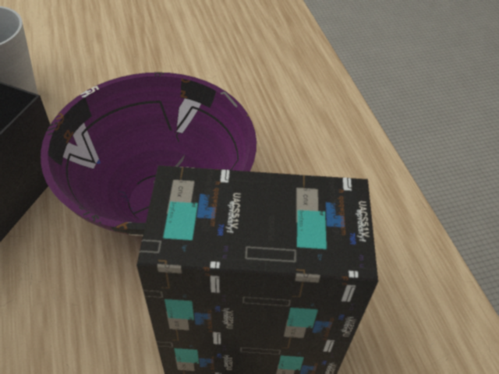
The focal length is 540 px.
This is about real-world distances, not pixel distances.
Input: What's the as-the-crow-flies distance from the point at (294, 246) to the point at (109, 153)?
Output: approximately 25 centimetres
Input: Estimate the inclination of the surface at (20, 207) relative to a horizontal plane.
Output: approximately 90 deg
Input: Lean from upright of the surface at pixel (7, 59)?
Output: approximately 6 deg
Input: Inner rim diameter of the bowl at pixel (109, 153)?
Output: approximately 14 centimetres
